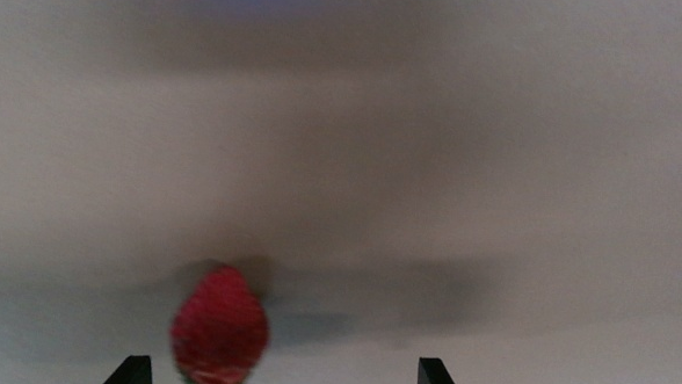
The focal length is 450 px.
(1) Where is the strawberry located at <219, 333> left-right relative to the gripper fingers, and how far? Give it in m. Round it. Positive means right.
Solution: -0.02
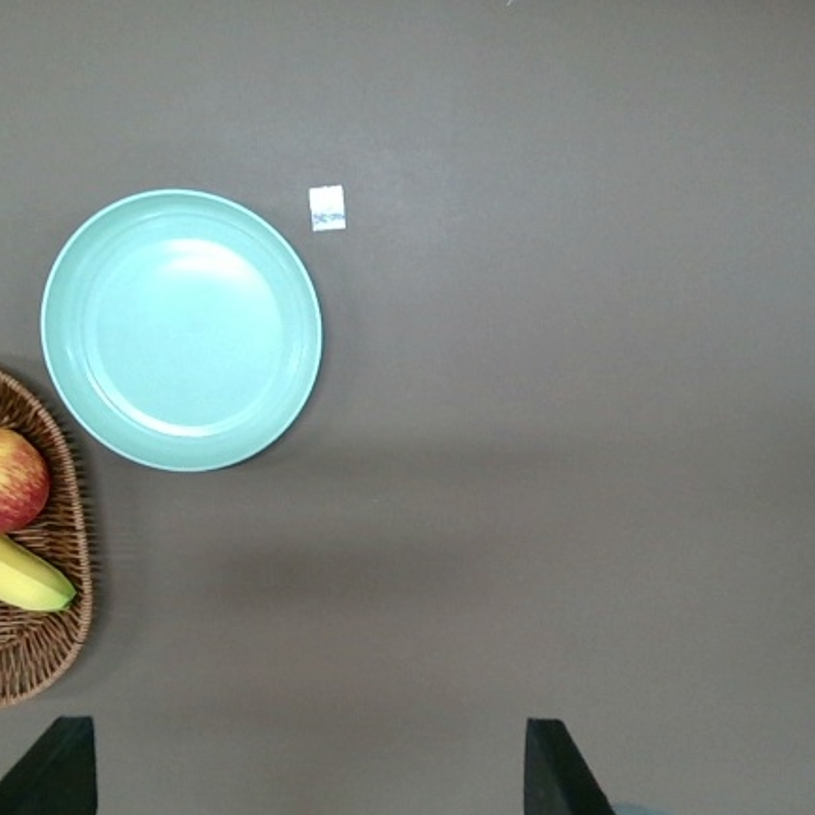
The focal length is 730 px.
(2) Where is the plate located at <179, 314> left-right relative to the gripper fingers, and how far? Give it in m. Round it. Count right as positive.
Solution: -0.12
